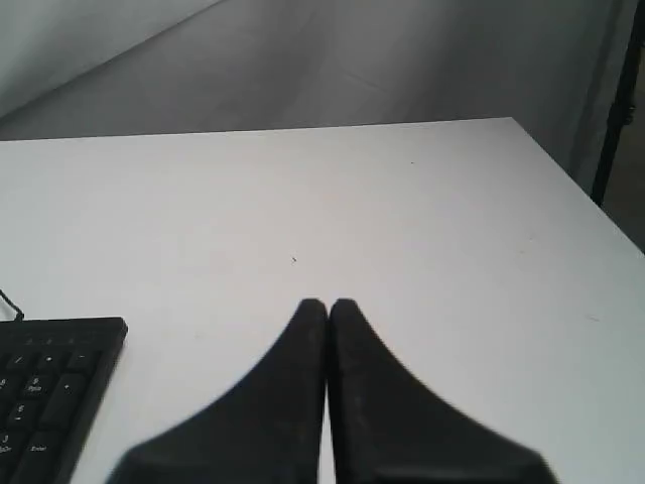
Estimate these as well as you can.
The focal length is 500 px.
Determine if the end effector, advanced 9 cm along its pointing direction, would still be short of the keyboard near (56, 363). yes
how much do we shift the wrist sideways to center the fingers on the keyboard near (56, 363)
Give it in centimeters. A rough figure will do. 17 cm to the left
